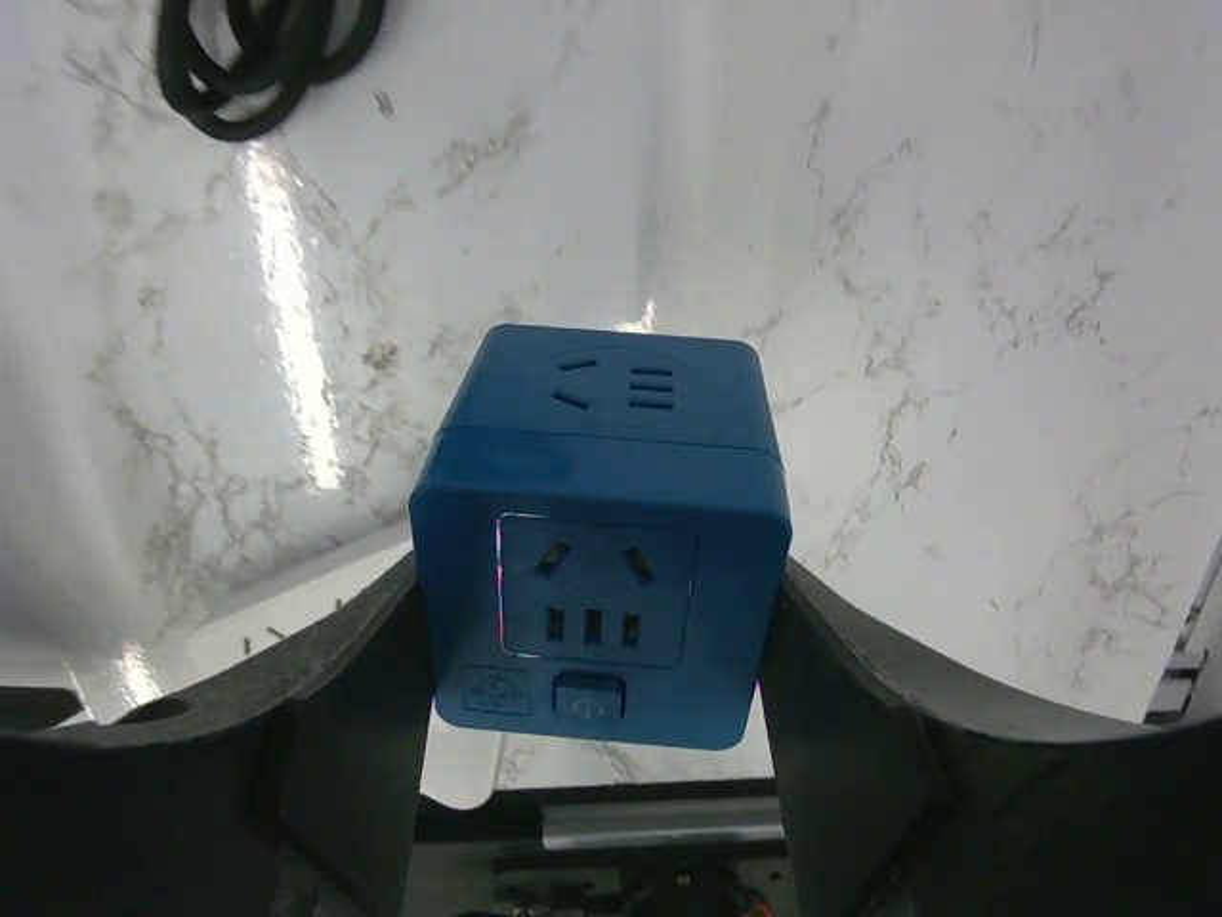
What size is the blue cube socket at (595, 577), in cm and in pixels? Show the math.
Real size ≈ 7.8 cm
Opposite edges: (584, 735), (614, 333)
Size in pixels = √((614 - 584)² + (735 - 333)²) = 403 px
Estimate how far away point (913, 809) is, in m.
0.067
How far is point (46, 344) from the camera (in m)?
0.263
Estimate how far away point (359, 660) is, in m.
0.096
